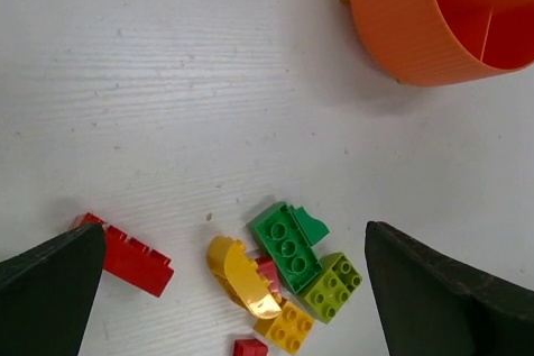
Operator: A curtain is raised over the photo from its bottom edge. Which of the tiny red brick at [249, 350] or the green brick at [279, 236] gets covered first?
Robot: the tiny red brick
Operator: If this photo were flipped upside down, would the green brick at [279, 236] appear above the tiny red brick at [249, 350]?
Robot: no
